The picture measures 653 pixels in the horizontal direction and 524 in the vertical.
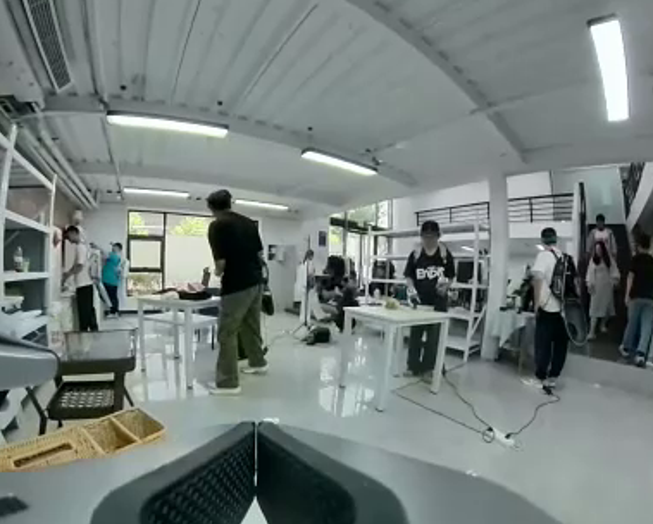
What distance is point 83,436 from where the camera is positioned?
248 millimetres

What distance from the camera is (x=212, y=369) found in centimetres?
239.7

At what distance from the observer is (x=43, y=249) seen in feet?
5.168

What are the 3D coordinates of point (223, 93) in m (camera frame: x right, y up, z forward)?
(-0.968, 1.793, 2.376)

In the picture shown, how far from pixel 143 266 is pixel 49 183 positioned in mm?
3474

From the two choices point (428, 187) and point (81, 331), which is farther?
point (428, 187)

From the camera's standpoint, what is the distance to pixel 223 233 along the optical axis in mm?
1953

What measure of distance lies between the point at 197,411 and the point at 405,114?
3596mm

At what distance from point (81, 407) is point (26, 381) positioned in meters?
1.352

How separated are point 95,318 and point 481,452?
14.694 ft

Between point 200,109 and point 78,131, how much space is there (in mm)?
1813

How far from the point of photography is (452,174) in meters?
4.238

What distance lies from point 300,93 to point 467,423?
333.8 cm

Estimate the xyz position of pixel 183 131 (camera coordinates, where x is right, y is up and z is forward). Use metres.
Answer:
(-1.757, 1.782, 2.934)

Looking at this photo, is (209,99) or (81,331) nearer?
(81,331)

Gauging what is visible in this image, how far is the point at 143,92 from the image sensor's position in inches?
80.62

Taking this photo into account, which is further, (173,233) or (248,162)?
(173,233)

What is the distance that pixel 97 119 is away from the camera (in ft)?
7.438

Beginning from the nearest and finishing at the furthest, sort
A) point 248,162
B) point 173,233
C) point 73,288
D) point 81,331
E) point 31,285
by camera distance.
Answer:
point 81,331, point 31,285, point 73,288, point 248,162, point 173,233

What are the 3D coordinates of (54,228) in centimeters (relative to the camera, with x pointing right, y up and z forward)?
(-268.0, 47.7, 173.6)

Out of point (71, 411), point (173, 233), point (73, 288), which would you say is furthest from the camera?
point (173, 233)

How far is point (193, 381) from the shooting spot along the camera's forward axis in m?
2.023

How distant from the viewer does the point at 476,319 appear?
369.5 cm
